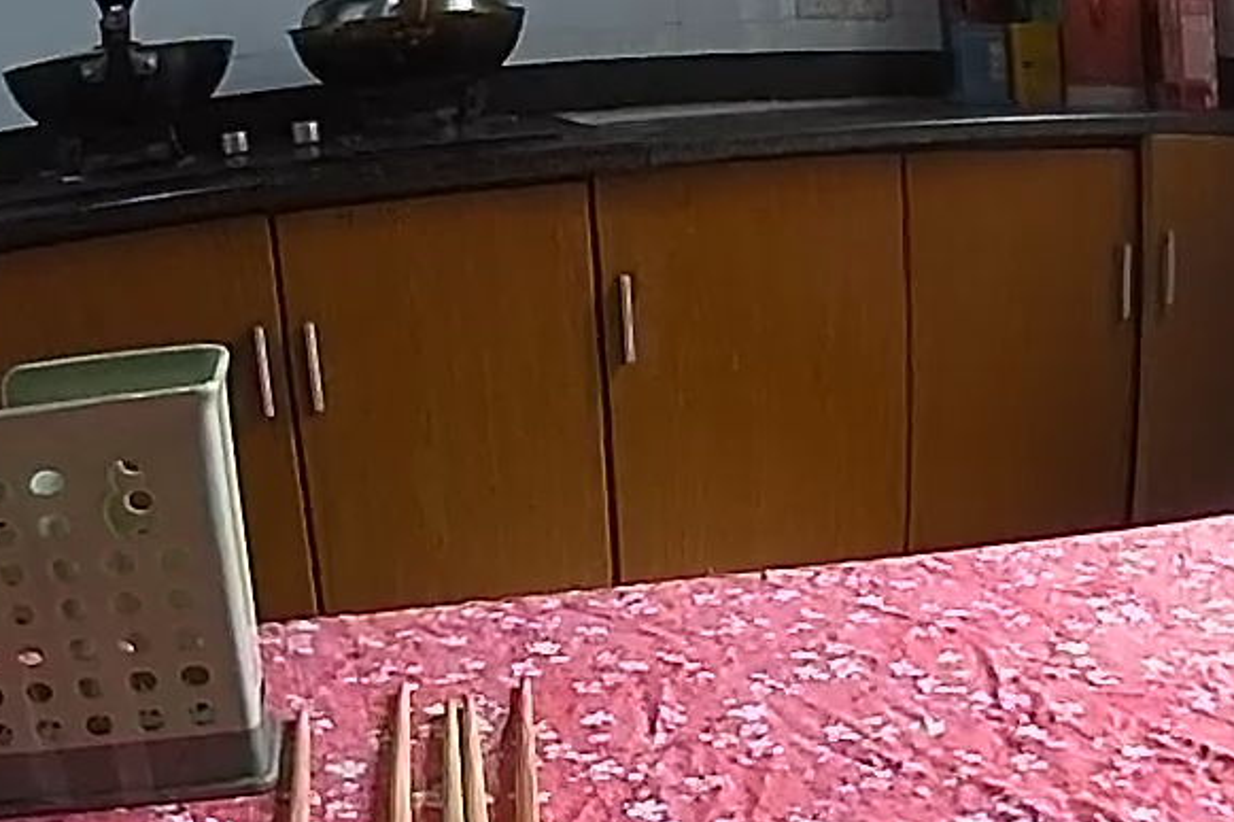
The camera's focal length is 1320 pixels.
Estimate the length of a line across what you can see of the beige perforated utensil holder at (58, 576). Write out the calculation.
Actual span: about 15.5 cm
Opposite edges: (20, 365), (79, 805)
Apparent span = sqrt((79 - 20)^2 + (805 - 365)^2) = 444 px
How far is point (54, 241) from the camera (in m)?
1.43
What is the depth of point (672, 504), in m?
1.68
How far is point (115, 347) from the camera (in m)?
1.48
